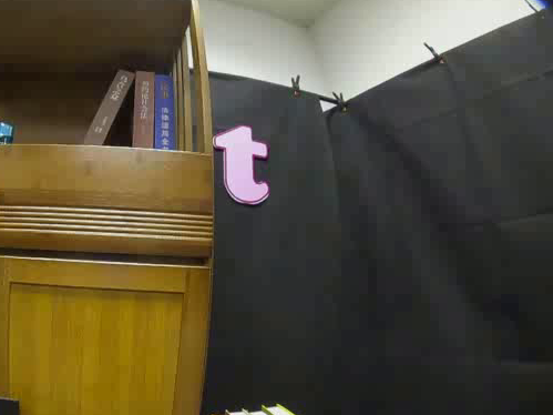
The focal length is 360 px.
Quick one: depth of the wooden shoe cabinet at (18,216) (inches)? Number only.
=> 13
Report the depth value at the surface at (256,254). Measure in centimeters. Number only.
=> 114
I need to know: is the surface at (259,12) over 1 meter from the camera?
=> Yes.
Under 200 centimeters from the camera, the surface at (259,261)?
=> Yes.
